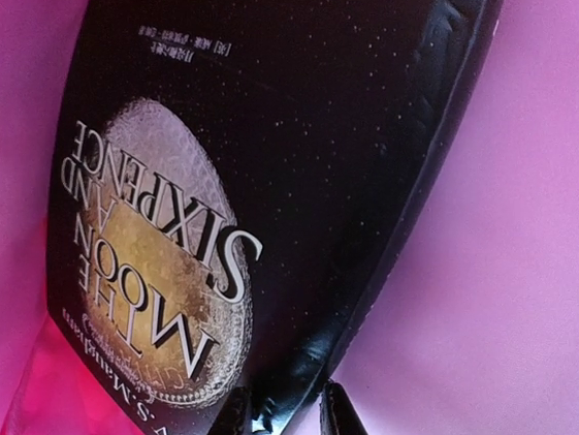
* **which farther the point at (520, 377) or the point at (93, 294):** the point at (93, 294)
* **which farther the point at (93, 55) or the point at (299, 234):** the point at (93, 55)
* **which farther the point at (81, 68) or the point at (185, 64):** the point at (81, 68)
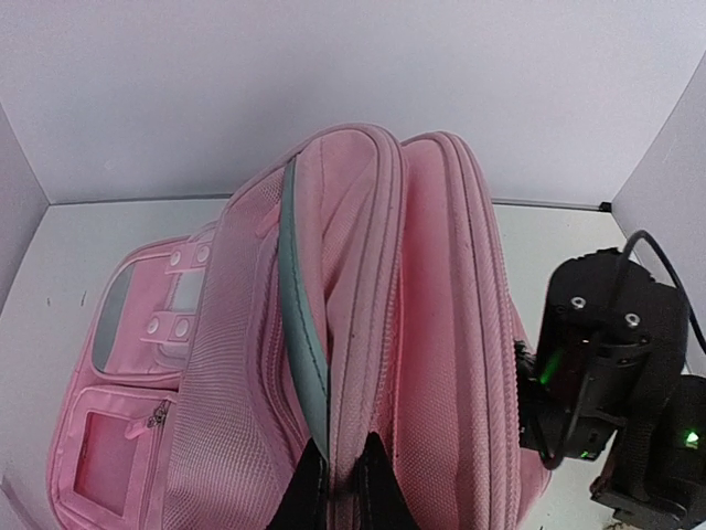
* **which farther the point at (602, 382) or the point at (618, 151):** the point at (618, 151)
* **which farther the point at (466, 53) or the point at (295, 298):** the point at (466, 53)
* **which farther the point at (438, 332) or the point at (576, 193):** the point at (576, 193)
